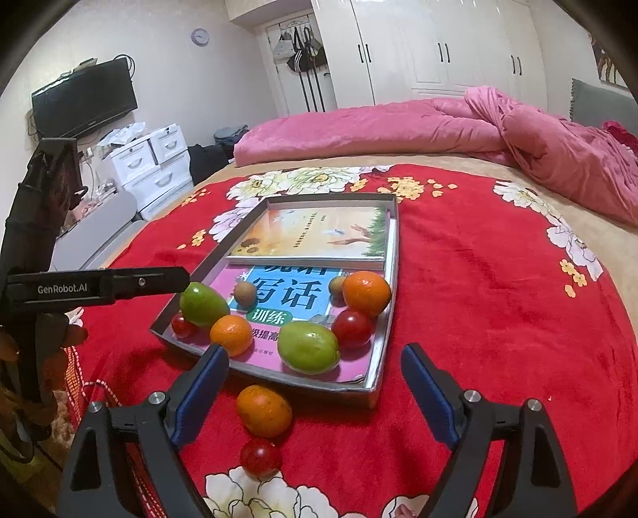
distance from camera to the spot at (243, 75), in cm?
210.9 cm
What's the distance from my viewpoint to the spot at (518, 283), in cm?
19.4 cm
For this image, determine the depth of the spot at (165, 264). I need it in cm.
35.9 cm
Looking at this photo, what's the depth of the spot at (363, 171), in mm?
479 mm
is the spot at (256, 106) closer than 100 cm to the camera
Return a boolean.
False
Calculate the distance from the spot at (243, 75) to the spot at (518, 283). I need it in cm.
332.7 cm
